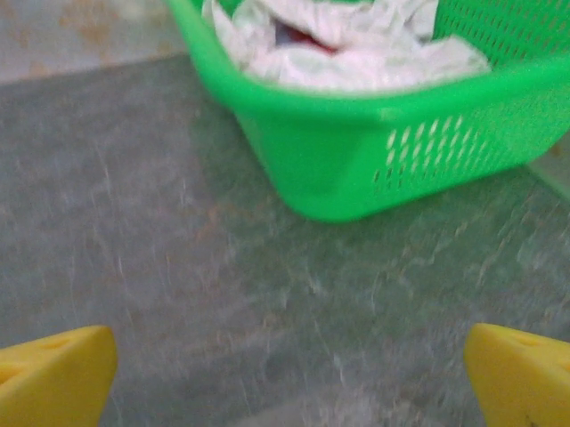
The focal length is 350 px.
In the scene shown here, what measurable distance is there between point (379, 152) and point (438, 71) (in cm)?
16.6

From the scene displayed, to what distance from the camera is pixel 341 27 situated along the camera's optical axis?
308 mm

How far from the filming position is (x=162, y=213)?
0.708 feet

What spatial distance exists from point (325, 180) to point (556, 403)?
0.113 metres

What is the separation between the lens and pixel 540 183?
223 mm

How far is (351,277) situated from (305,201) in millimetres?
46

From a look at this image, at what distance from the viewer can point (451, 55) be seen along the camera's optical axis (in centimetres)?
28.4

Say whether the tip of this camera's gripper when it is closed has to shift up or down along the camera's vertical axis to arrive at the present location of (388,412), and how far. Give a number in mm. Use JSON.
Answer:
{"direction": "down", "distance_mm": 44}

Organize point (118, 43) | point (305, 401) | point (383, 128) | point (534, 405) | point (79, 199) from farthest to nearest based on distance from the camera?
point (118, 43), point (79, 199), point (305, 401), point (383, 128), point (534, 405)

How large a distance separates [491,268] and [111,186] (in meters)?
0.237

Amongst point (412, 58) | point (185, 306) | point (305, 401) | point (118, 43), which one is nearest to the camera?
point (305, 401)

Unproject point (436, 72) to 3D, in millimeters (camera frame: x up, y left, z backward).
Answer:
(107, -115, -267)

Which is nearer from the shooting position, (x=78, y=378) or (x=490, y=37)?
(x=78, y=378)

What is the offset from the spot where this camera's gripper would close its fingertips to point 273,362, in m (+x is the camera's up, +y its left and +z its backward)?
(-0.031, 0.007, -0.057)

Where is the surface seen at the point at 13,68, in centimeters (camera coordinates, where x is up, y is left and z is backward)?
(15.5, 30.1, -37.8)

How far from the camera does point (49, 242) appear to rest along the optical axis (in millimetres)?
202

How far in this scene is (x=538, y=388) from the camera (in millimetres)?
68

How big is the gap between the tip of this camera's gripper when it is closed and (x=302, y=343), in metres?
0.068

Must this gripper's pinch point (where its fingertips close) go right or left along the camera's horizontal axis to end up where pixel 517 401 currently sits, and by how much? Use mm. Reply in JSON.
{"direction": "right", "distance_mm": 49}

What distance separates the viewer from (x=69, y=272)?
0.611 feet

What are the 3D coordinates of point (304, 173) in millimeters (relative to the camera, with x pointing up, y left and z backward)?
(17, -7, -158)

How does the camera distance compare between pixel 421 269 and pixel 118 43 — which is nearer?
pixel 421 269

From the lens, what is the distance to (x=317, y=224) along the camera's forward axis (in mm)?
205

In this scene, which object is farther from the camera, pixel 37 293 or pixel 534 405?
pixel 37 293

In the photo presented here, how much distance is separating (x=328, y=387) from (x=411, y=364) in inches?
1.47

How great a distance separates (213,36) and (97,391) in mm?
150

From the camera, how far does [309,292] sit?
17.4 centimetres
